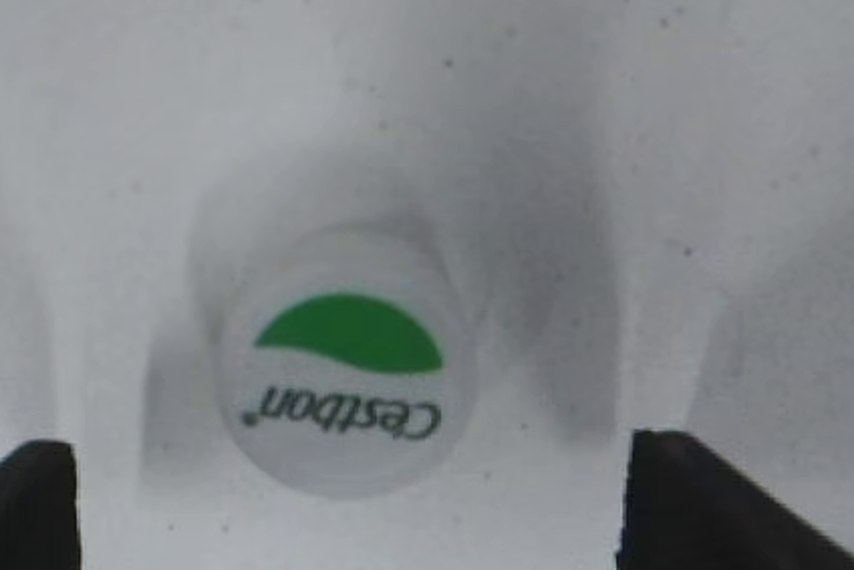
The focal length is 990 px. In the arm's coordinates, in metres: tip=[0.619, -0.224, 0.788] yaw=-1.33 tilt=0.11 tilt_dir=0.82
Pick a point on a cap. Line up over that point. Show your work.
Cap: at (343, 389)
Going straight down, the gripper lands at: (357, 486)
Offset right in the picture ≈ -0.001 m
Offset up in the picture ≈ 0.018 m
Picture right, in the arm's axes = (cos(yaw), sin(yaw)) = (cos(-1.33), sin(-1.33)) = (0.238, -0.971)
Picture up, in the arm's axes = (-sin(yaw), cos(yaw)) = (0.971, 0.238)
Move = offset right × picture right + offset up × picture up = -0.001 × (0.238, -0.971) + 0.018 × (0.971, 0.238) = (0.017, 0.005) m
Target = tip + move = (0.619, -0.224) + (0.017, 0.005) = (0.636, -0.219) m
Distance to move = √(0.017² + 0.005²) = 0.018 m
Lined up before moving (within 0.02 m)? 0.018 < 0.02, so yes
